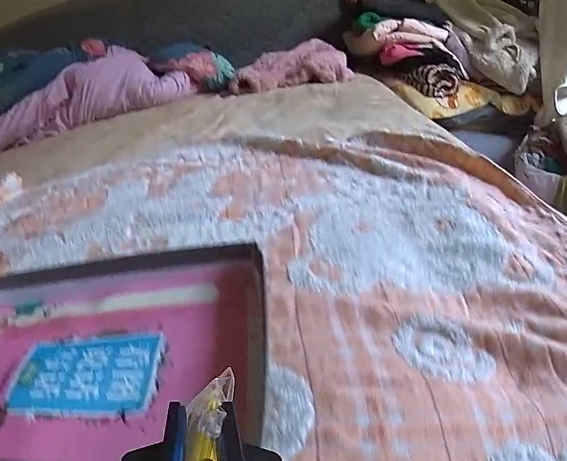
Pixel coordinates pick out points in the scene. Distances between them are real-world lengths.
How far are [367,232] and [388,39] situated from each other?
128.3 cm

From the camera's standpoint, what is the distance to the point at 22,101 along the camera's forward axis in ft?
4.278

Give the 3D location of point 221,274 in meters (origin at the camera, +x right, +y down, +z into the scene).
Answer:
(-0.056, 0.040, 0.377)

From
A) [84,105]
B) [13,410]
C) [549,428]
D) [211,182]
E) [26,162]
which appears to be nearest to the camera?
[549,428]

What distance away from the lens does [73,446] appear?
0.220 meters

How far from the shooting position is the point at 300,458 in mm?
212

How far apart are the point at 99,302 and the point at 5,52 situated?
63.41 inches

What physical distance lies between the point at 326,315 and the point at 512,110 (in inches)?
59.43

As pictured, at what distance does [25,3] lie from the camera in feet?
5.985

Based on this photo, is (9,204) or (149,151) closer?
(9,204)

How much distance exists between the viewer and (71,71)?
1.357 meters

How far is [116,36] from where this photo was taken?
5.954ft

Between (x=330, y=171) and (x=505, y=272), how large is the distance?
1.066ft

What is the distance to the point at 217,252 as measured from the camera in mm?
375

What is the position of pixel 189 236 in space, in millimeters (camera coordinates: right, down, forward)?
(-107, 6, 476)

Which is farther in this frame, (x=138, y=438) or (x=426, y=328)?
(x=426, y=328)

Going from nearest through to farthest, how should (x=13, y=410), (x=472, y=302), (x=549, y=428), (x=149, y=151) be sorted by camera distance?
(x=549, y=428)
(x=13, y=410)
(x=472, y=302)
(x=149, y=151)

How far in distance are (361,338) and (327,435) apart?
8.8 centimetres

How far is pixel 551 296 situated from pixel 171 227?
0.421 m

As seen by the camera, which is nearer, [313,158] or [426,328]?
[426,328]

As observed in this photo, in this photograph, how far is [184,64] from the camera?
145.5 centimetres

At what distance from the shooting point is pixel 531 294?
322mm

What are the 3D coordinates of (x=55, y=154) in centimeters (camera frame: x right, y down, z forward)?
(-62.1, -23.8, 105.3)
